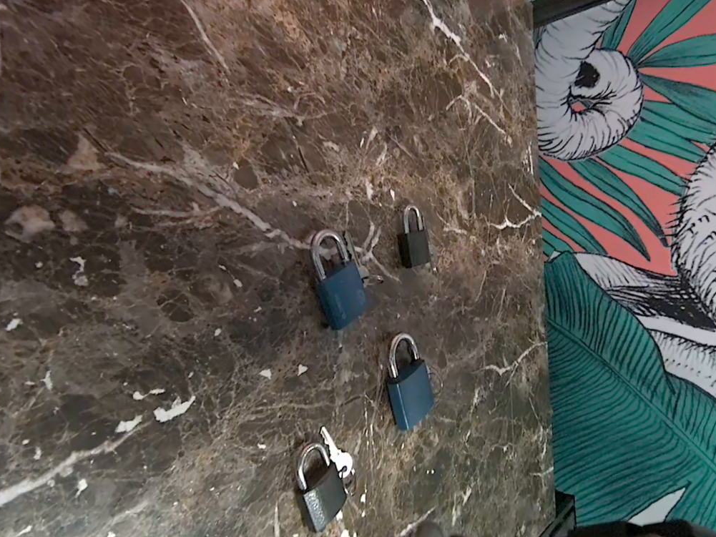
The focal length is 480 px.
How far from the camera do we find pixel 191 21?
11.26 inches

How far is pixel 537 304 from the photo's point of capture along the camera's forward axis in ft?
2.102

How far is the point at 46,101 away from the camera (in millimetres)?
232

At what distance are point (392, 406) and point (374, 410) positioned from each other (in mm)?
18

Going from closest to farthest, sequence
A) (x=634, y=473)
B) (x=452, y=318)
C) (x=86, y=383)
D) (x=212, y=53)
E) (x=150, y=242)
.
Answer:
1. (x=86, y=383)
2. (x=150, y=242)
3. (x=212, y=53)
4. (x=452, y=318)
5. (x=634, y=473)

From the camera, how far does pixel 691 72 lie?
2.025ft

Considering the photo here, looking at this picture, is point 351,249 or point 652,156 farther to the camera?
point 652,156

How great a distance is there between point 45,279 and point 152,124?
0.088 m

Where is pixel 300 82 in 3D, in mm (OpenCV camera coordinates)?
(-36, -118, 343)

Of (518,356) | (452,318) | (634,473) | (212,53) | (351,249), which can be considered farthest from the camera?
(634,473)

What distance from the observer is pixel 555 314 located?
0.733m

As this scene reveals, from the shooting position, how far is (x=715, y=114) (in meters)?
0.595

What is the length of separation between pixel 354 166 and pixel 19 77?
20.5 cm

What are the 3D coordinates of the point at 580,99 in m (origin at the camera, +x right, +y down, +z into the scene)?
(0.351, -0.247, 0.721)

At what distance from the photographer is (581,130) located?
0.717 meters

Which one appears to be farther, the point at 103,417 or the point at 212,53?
the point at 212,53

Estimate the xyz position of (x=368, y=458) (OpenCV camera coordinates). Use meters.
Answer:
(0.010, 0.136, 0.366)

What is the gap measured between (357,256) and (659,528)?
0.271m

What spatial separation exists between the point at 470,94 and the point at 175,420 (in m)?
0.433

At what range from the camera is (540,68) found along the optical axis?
76.7cm

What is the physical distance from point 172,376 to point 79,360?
0.043 metres

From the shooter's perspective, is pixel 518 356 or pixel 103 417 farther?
pixel 518 356

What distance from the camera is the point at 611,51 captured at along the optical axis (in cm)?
69.3
